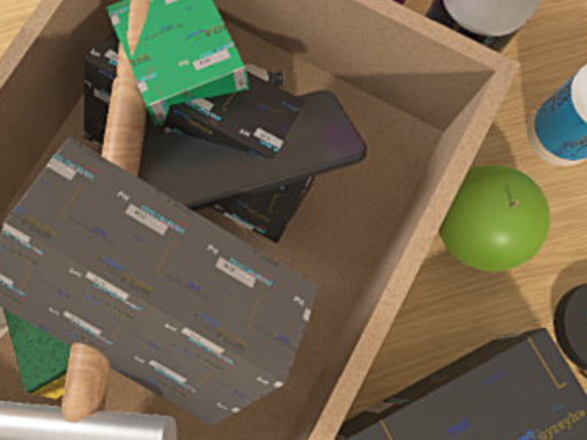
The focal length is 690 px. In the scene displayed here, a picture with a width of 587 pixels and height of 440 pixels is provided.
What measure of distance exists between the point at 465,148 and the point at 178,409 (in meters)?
0.276

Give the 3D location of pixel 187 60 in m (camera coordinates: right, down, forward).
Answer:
(-0.071, -0.107, 0.456)

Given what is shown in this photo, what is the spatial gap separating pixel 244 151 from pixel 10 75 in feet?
0.528

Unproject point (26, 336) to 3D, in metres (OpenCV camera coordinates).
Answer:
(-0.174, 0.076, 0.442)

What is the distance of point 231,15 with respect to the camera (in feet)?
1.873

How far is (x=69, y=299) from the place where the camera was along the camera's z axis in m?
0.364

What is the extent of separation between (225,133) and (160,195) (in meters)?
0.098

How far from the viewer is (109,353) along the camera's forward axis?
0.399 meters

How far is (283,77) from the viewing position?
0.556 meters

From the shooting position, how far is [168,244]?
1.180ft

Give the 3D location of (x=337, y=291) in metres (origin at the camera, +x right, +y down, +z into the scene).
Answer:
(0.033, 0.055, 0.540)

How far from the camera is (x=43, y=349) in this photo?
1.429 ft

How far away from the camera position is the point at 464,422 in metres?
0.451

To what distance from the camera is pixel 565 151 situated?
0.556 metres

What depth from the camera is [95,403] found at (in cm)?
39.6
